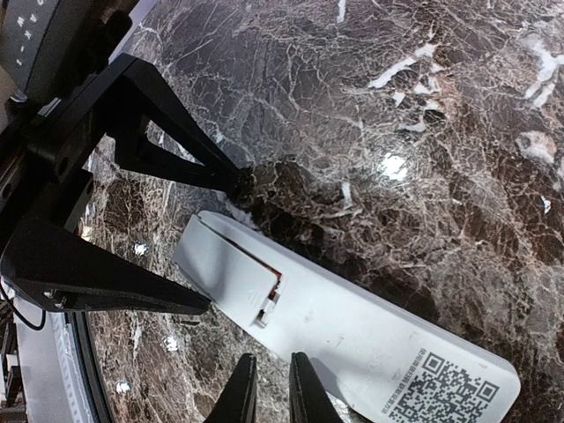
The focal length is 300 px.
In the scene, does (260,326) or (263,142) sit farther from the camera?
(263,142)

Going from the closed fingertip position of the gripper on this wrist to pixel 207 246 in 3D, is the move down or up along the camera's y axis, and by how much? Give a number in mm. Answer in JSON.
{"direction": "up", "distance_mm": 36}

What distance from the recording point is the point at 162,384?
0.166 meters

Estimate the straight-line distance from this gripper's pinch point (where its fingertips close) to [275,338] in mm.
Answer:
12

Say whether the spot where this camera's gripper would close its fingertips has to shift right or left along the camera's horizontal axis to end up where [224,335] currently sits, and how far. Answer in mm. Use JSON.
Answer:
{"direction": "left", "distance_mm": 26}

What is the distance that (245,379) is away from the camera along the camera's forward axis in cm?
7.4

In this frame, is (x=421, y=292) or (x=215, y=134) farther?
(x=215, y=134)

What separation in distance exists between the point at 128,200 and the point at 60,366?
0.248 metres

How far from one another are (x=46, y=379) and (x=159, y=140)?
16.07 inches

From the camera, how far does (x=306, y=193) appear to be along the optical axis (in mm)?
137

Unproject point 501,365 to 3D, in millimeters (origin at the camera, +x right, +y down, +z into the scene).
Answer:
(66, 44, 62)

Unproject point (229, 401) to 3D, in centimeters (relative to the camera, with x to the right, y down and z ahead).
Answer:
(-1.1, 4.6, 6.4)

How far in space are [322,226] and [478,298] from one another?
7.0 centimetres

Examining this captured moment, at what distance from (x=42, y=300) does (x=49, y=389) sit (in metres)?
0.388

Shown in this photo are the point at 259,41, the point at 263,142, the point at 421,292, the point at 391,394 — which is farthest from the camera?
the point at 259,41

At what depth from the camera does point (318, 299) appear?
0.099 metres

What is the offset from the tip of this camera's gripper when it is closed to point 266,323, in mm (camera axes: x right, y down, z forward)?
(-3, -10, 14)

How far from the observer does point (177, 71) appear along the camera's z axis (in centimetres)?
24.2

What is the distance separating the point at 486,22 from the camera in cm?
9.8

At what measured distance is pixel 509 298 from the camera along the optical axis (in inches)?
3.09

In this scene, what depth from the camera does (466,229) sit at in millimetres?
93

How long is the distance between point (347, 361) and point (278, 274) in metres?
0.040

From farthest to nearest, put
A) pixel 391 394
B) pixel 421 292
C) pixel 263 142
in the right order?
pixel 263 142, pixel 421 292, pixel 391 394

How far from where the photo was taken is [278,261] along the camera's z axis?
11.2cm

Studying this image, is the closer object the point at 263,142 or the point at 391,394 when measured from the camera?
the point at 391,394

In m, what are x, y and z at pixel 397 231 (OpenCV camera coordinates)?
(0.047, 0.007, 0.109)

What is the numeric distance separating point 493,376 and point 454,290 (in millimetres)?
36
